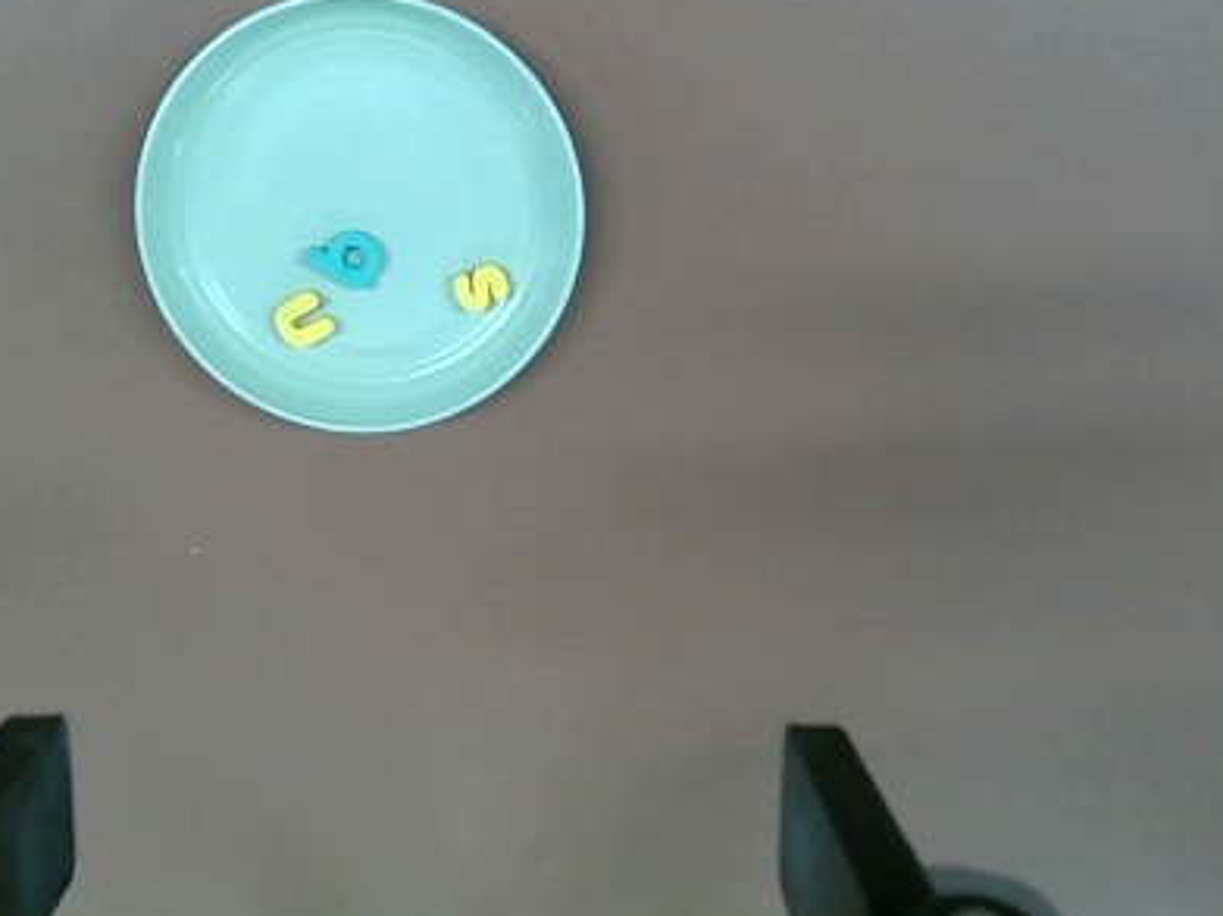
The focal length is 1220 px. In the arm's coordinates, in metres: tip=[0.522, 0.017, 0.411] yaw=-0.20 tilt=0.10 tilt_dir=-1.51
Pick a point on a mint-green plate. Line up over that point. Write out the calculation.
Mint-green plate: pixel (214, 101)
Spot straight below the gripper: (463, 257)
Error right in the image ~ -0.109 m
Error up in the image ~ 0.074 m
Image right, in the arm's axes = (cos(yaw), sin(yaw)) = (cos(-0.20), sin(-0.20)) = (0.980, -0.199)
Image up, in the arm's axes = (-sin(yaw), cos(yaw)) = (0.199, 0.980)
Move = error right * image right + error up * image up = -0.109 * (0.980, -0.199) + 0.074 * (0.199, 0.980) = (-0.092, 0.094) m
Target = tip + move = (0.522, 0.017) + (-0.092, 0.094) = (0.430, 0.111) m
Distance to move = sqrt((-0.092)**2 + 0.094**2) = 0.132 m
Lined up before moving (within 0.02 m)? 0.132 >= 0.02, so no
